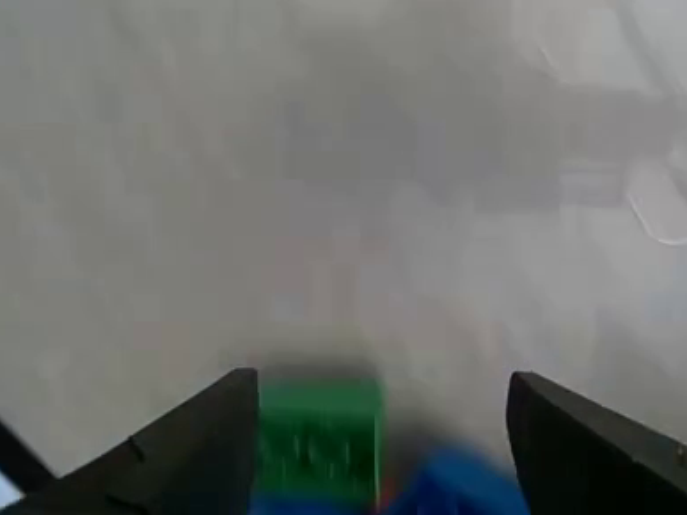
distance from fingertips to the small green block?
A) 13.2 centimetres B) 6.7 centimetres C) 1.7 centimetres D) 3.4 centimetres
B
